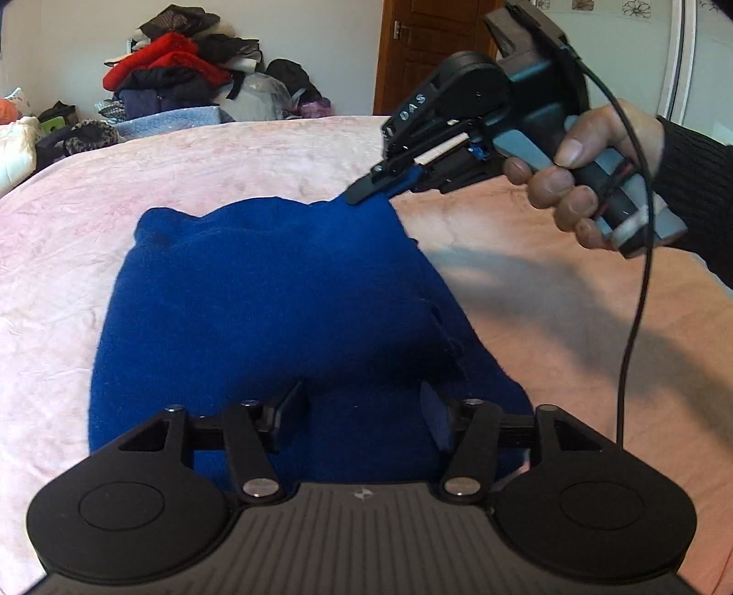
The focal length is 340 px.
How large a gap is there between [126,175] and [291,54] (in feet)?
6.463

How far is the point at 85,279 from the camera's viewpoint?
0.219 m

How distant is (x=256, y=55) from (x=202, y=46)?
410mm

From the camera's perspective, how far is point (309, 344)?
0.496ft

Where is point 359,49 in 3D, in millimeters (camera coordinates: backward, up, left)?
(-1822, 1695, 22)

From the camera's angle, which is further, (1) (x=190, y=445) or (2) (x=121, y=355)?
(2) (x=121, y=355)

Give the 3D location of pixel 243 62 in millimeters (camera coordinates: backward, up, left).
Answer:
(-1435, 1312, 648)

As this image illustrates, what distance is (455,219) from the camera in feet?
1.087

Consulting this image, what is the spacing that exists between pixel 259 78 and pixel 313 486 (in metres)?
2.010

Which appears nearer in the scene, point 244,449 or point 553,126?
point 244,449

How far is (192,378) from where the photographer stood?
0.448ft

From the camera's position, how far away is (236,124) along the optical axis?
0.596 m

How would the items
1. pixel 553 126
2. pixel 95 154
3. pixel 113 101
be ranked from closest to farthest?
pixel 553 126, pixel 95 154, pixel 113 101

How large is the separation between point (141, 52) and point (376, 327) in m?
1.871

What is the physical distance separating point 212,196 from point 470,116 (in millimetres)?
281

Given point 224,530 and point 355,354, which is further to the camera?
point 355,354

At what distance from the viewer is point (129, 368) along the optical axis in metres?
0.135

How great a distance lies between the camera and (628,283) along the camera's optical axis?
0.275 meters

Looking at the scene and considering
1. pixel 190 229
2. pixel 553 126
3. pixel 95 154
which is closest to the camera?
pixel 553 126

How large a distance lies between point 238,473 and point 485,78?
196 mm

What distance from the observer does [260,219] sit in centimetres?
25.1

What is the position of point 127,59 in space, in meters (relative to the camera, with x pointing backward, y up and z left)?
(-1.078, 1.239, 1.191)

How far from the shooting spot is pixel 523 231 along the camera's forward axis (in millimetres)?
326
